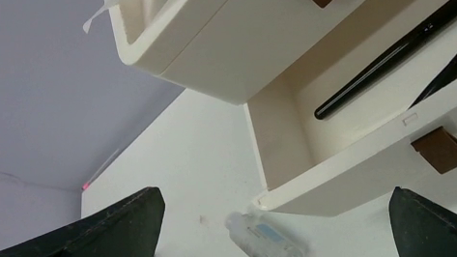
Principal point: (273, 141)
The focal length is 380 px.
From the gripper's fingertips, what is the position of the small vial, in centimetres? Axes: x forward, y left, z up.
(27.2, 1.0, -9.3)
